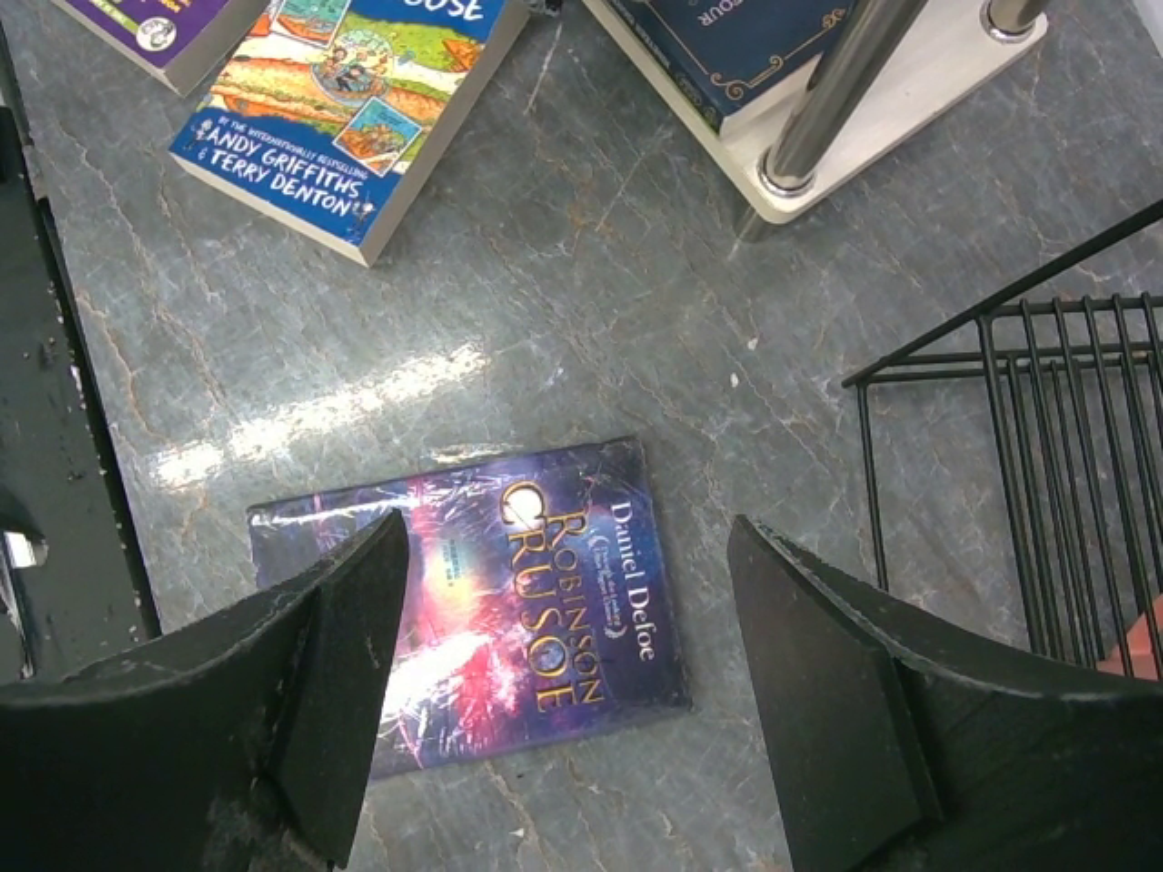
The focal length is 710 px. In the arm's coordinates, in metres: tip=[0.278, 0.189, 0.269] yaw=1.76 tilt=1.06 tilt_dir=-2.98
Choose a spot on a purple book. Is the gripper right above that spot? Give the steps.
Purple book: at (175, 37)
Spot straight below the gripper: (550, 559)
Error right in the picture: about -0.224 m
Error up in the picture: about 0.305 m
Picture right, in the arm's axes = (cos(yaw), sin(yaw)) = (cos(1.76), sin(1.76)) = (-0.188, 0.982)
Picture up, in the arm's axes = (-sin(yaw), cos(yaw)) = (-0.982, -0.188)
Move = error right * picture right + error up * picture up = -0.224 * (-0.188, 0.982) + 0.305 * (-0.982, -0.188) = (-0.257, -0.277) m
Goal = tip + move = (0.278, 0.189) + (-0.257, -0.277) = (0.021, -0.088) m
Distance to move = sqrt((-0.257)^2 + (-0.277)^2) = 0.378 m
Lined up (within 0.02 m)? 0.378 >= 0.02, so no
